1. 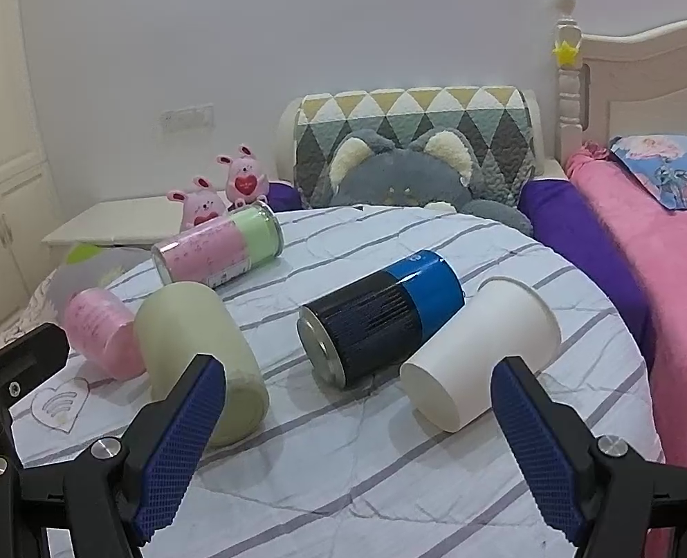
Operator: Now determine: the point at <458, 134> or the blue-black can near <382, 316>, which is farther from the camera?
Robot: the point at <458, 134>
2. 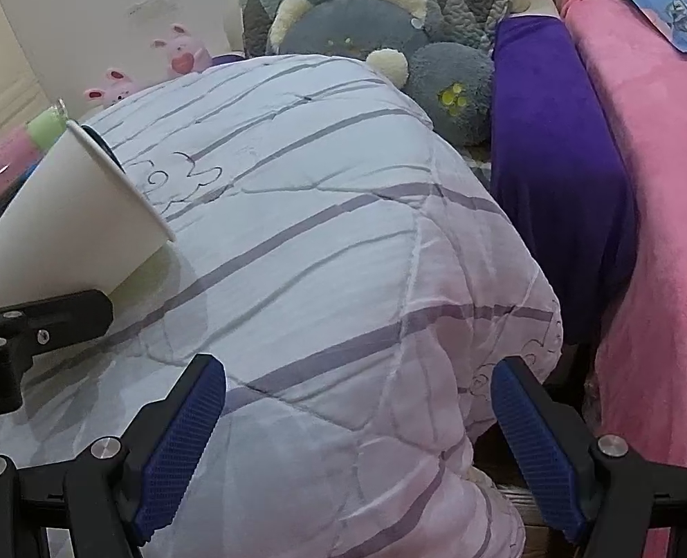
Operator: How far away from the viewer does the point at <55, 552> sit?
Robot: 10.2 cm
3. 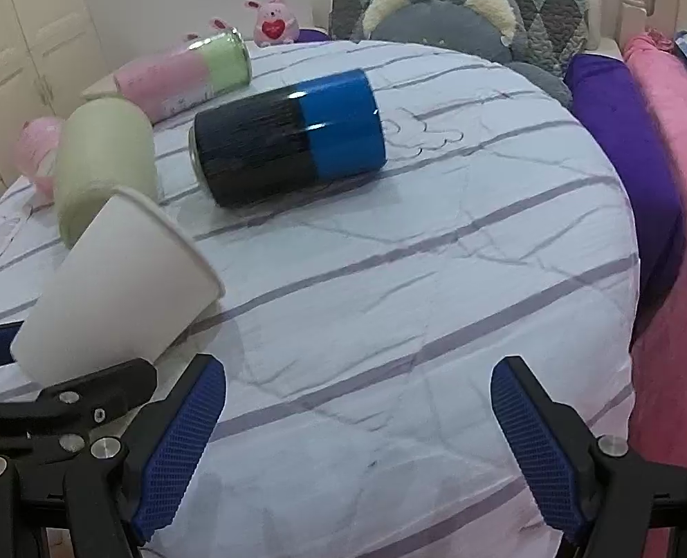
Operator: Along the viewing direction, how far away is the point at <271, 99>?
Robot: 22.9 cm
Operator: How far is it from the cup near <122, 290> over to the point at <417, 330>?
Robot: 12.3 cm
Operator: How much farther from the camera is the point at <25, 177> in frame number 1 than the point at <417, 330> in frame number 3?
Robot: 140.4 cm
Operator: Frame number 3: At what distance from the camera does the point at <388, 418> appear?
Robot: 15.2 cm
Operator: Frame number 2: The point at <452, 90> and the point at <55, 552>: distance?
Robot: 75.2 cm
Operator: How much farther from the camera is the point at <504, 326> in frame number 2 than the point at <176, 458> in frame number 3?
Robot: 16.4 cm
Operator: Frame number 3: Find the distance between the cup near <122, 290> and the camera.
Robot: 15.6 cm
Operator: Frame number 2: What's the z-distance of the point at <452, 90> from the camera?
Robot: 65.9 cm
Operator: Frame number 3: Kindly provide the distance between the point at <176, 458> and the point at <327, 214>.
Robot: 17.7 cm
